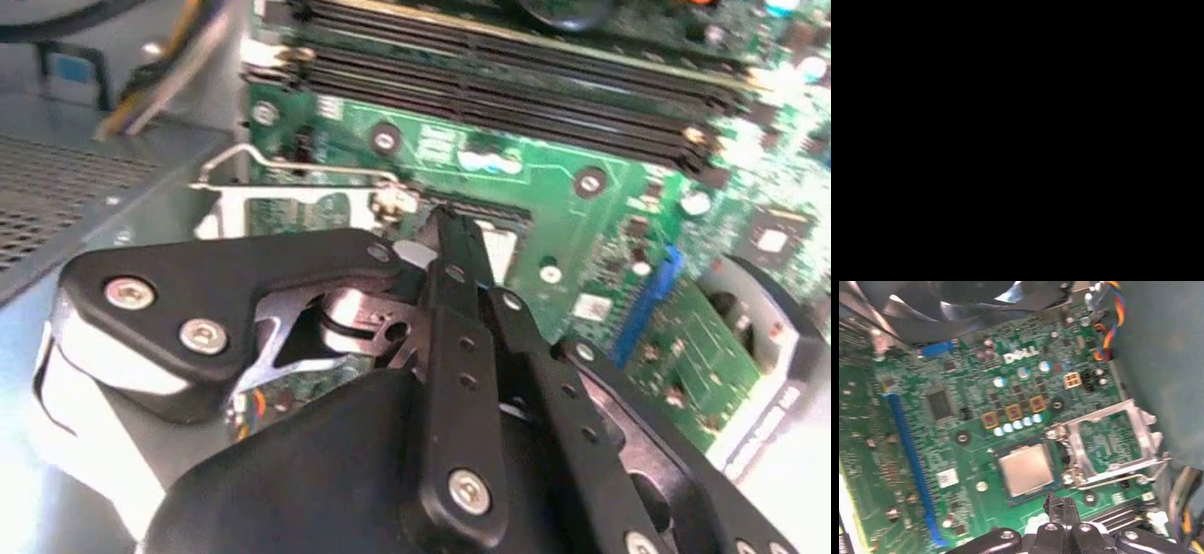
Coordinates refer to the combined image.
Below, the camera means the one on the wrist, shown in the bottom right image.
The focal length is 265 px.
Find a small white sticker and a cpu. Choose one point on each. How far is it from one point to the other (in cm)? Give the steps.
Small white sticker: at (946, 478), depth ≈ 19.5 cm
Cpu: at (1025, 471), depth ≈ 19.4 cm
Difference in the image plane ≈ 5.9 cm
Depth difference = 19.5 − 19.4 = 0.1 cm
Total distance = √(difference in the image plane² + depth difference²) = √(5.9² + 0.1²) = 5.9 cm
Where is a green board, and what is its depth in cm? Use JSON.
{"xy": [965, 401], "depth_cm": 20.0}
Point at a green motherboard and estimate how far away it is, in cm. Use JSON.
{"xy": [871, 454], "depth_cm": 14.5}
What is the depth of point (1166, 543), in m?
0.085
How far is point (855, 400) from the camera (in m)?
0.148
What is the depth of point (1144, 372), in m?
0.177
